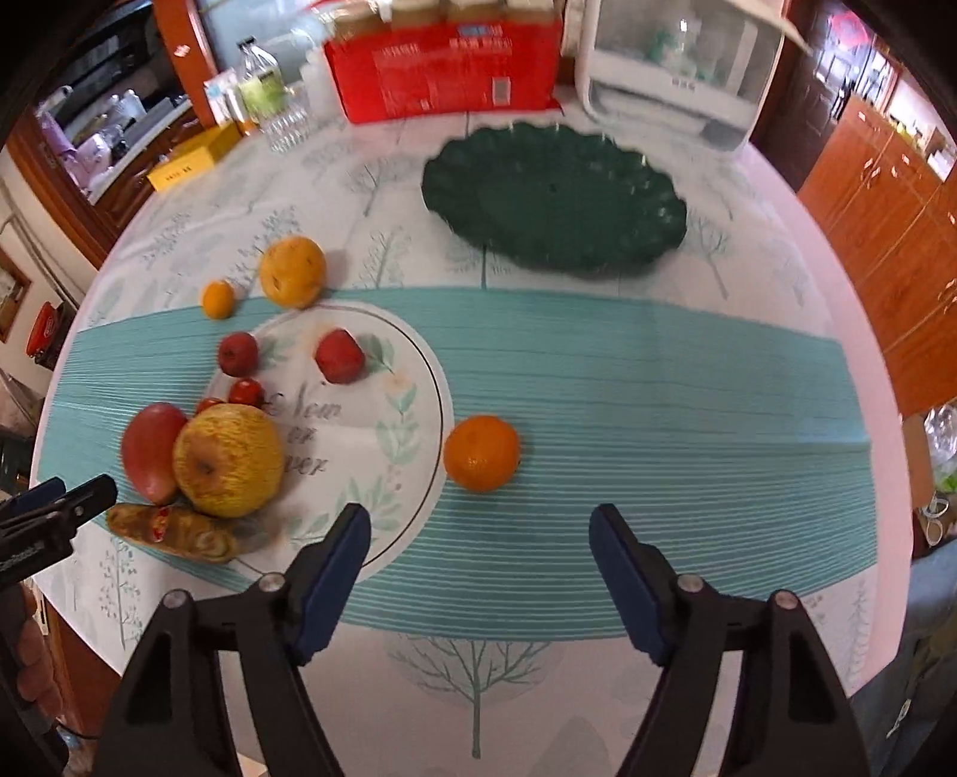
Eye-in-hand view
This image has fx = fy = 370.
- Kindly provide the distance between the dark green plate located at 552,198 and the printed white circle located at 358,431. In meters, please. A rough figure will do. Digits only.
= 0.25
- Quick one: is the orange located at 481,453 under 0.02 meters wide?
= no
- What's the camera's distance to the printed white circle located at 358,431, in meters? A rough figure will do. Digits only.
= 0.21
